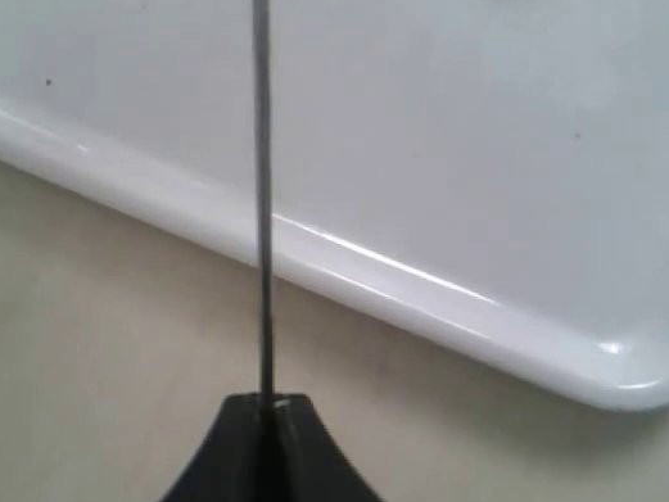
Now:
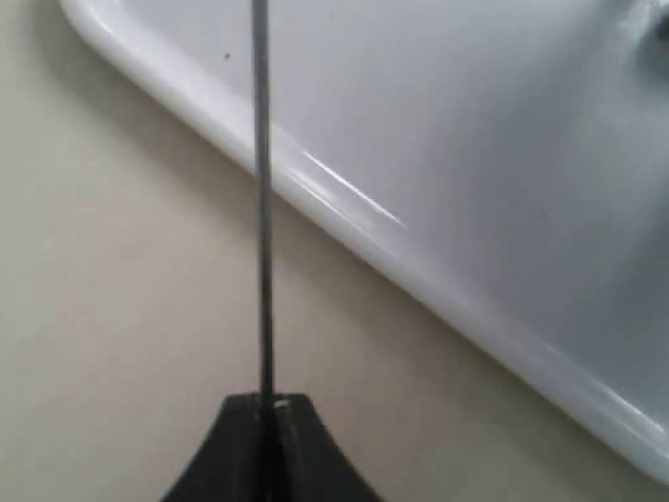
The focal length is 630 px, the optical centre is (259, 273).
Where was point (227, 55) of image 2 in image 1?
[48, 84]
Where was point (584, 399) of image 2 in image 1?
[496, 340]
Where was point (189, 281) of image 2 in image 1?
[70, 327]
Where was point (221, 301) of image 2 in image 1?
[106, 338]
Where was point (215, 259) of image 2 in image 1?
[90, 298]
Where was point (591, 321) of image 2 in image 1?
[490, 253]
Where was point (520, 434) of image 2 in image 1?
[442, 391]
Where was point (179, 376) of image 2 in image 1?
[84, 425]
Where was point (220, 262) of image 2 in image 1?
[95, 299]
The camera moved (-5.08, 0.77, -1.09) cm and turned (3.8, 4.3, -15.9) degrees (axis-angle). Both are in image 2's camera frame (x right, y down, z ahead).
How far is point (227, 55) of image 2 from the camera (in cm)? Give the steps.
Same point in image 1: (48, 84)
Lens distortion: small
With the camera's turn undone = (48, 84) rotated by (-3.8, -4.3, 15.9) degrees = (55, 67)
Shift in x = 55 - 227 = -172 px
Pixels from centre = 55 - 259 = -204 px
Depth = (focal length * move right - pixels from centre * move ahead) / shift = (630 * (-5.08) - (-204) * (-1.09)) / (-172) = (-3200.4 - 222.36) / (-172) = -3422.76 / (-172) = 19.9 cm
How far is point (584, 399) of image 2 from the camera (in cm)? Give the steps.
Same point in image 1: (496, 340)
Lens distortion: small
With the camera's turn undone = (496, 340) rotated by (-3.8, -4.3, 15.9) degrees = (414, 436)
Shift in x = 414 - 584 = -170 px
Pixels from centre = 414 - 259 = 155 px
Depth = (focal length * move right - pixels from centre * move ahead) / shift = (630 * (-5.08) - 155 * (-1.09)) / (-170) = (-3200.4 - (-168.95)) / (-170) = -3031.45 / (-170) = 17.8 cm
